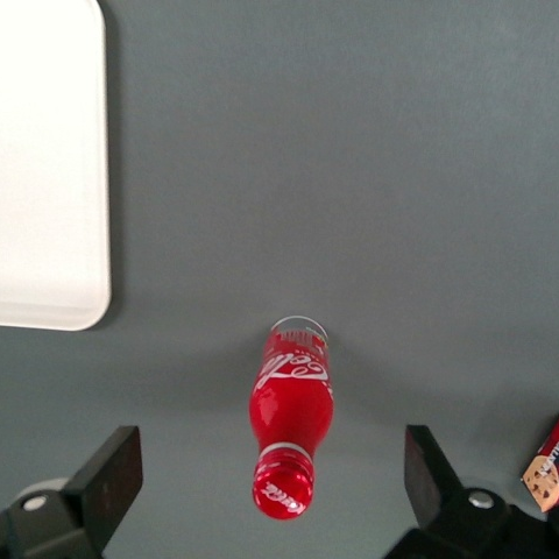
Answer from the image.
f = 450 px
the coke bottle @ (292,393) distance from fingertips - 103 millimeters
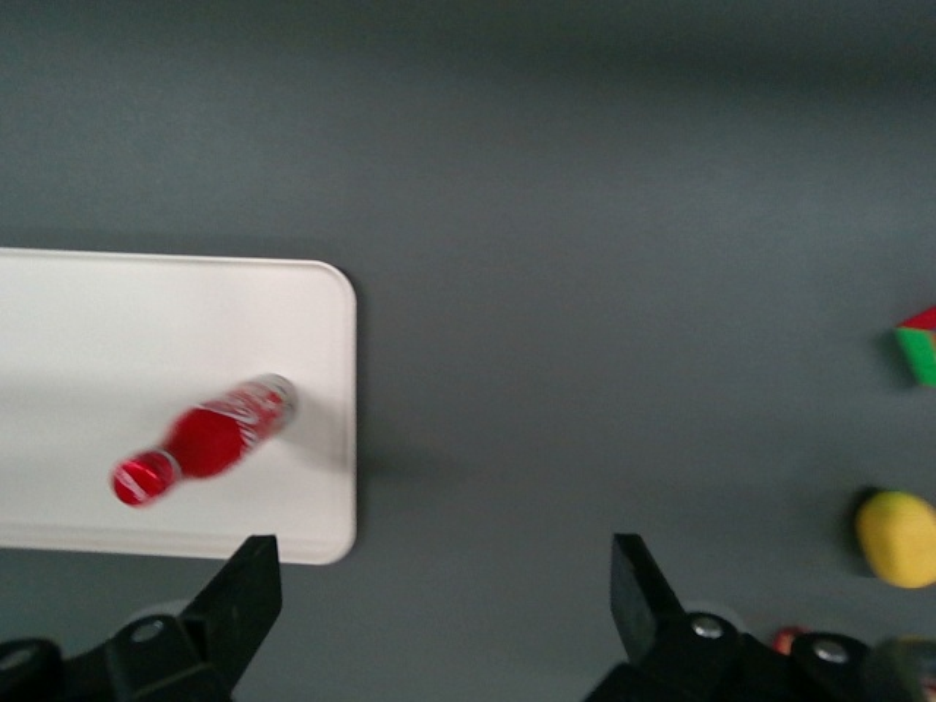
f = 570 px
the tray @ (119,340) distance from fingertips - 450 millimeters
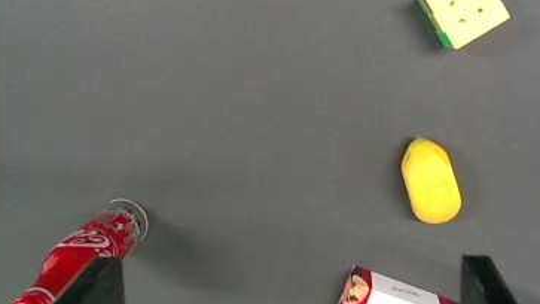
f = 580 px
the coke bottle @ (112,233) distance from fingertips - 420 millimeters
